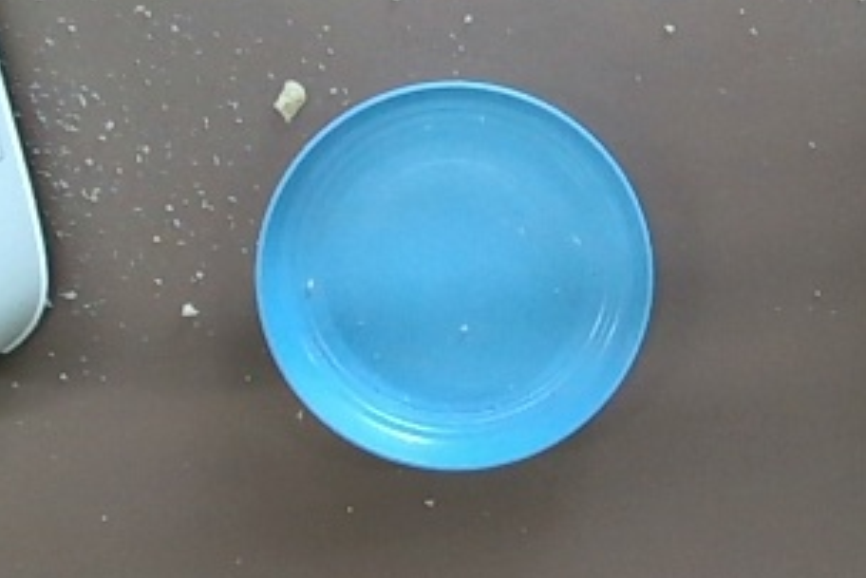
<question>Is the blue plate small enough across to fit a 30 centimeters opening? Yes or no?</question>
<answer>yes</answer>
